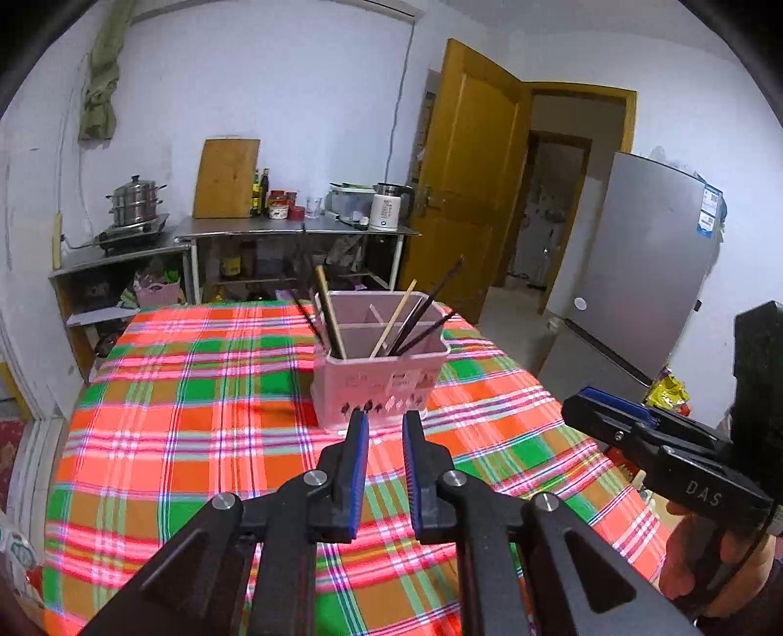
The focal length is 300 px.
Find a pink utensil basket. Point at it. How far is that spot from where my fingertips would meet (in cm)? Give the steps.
Where the fingertips would meet: at (387, 420), depth ≈ 13.1 cm
Pink utensil basket: at (384, 387), depth ≈ 34.1 cm
Forward = object depth - fingertip depth = 34.1 - 13.1 = 21.0 cm
Right of the fingertips ≈ -0.4 cm
Down from the fingertips ≈ 1.7 cm
Straight-line distance = √(forward² + right² + down²) = √(21.0² + (-0.4)² + 1.7²) = 21.1 cm
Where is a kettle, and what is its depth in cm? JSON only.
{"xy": [387, 199], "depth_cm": 134.0}
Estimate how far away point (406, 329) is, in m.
0.307
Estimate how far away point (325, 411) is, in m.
0.338
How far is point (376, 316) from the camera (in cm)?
36.8
